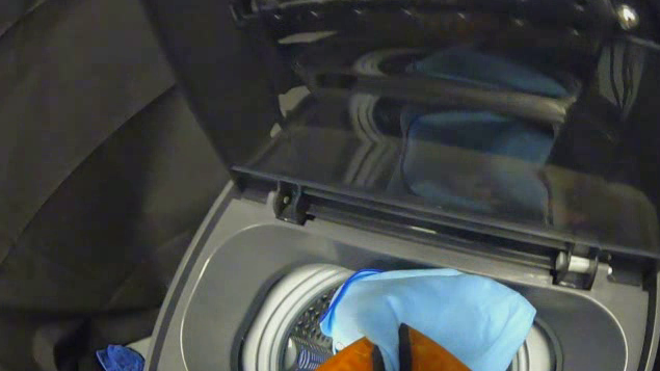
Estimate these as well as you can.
I want the one farther from the camera, point (166, 129) or point (274, 193).
Point (166, 129).

Give me the difference in range between point (121, 136) and point (345, 191), the first being farther. Measure in centimetres.
31.6 centimeters.

How far is point (173, 169) from me, looking through this camera in centimetres?
66.3 centimeters.

Quick one: depth of point (300, 228) in centimetres?
24.7 centimeters.

Find the real distance, not the image one, between point (456, 224) and point (121, 136). Measure in centimetres.
60.6 centimeters.

Where along the depth axis is point (456, 224), counting from the camera in centimetres?
20.4 centimeters.

